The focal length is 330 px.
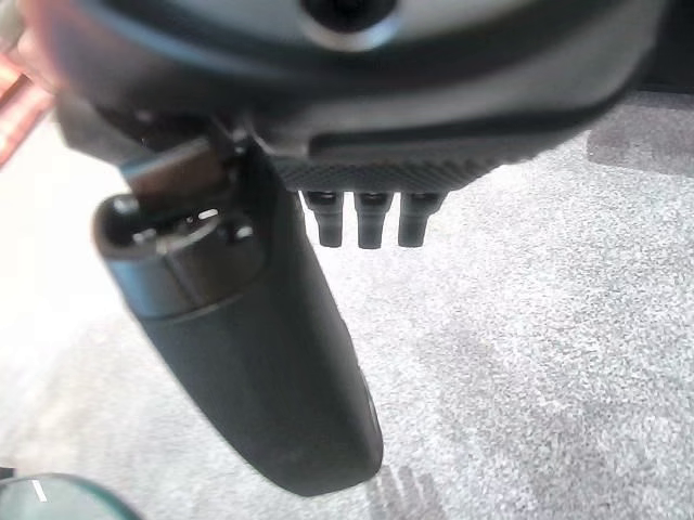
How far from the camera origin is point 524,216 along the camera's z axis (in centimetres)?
51.6

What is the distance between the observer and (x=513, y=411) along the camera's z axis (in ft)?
1.345

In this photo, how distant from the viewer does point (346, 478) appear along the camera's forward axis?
0.089 metres

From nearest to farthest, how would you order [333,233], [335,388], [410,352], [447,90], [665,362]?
[447,90]
[335,388]
[333,233]
[665,362]
[410,352]

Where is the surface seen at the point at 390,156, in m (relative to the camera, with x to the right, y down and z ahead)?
(0.008, -0.021, 0.060)

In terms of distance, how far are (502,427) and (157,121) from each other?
1.558 ft

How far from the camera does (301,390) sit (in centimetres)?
6.9

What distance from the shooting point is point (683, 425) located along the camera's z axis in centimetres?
33.9

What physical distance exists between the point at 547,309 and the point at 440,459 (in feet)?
0.801

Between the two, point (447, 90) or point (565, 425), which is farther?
point (565, 425)

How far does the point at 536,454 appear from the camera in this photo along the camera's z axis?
38.3 cm

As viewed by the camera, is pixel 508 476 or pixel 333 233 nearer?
pixel 333 233

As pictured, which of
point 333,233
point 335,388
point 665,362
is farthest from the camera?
point 665,362

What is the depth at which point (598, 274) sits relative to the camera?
433 millimetres

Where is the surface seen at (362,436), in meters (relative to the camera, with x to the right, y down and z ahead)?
(0.004, 0.042, 0.083)

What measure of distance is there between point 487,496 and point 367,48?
0.487 metres

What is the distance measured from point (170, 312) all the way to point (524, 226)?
55.1 cm

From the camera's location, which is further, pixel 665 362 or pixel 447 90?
pixel 665 362

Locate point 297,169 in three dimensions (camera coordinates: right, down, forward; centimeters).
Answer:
(-1.1, -2.4, 7.7)

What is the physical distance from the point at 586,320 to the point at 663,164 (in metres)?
0.256

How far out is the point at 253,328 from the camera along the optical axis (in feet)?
0.195

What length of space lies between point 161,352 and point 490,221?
1.833 feet

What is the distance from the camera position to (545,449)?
1.249 ft
